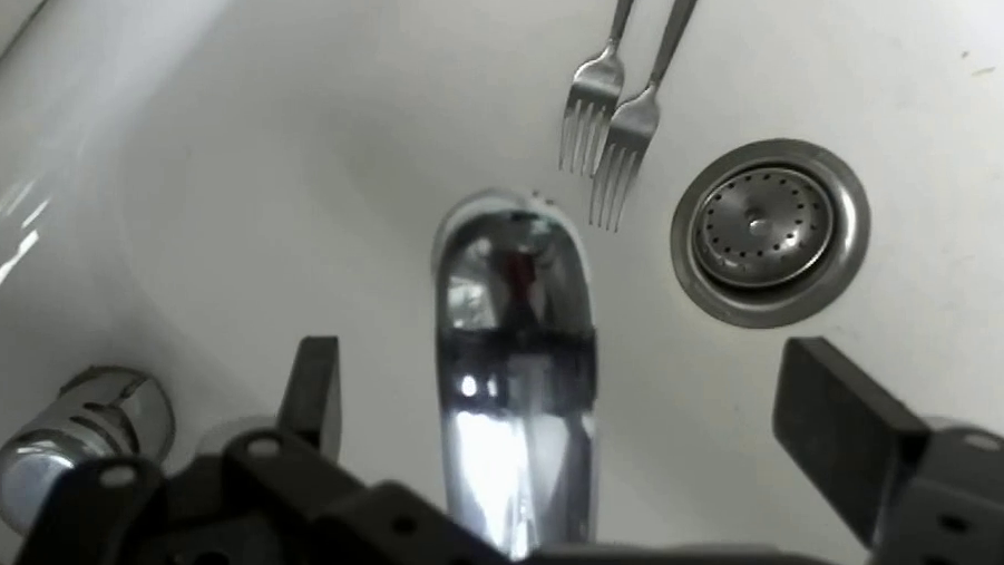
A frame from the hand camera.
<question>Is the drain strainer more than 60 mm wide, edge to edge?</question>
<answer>yes</answer>
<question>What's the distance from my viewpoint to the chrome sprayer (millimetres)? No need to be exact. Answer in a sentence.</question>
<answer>The chrome sprayer sits 260 mm from the camera.</answer>
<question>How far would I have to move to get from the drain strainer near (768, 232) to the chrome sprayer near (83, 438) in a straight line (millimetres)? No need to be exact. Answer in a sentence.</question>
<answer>As the crow flies, the drain strainer to the chrome sprayer is 397 mm.</answer>
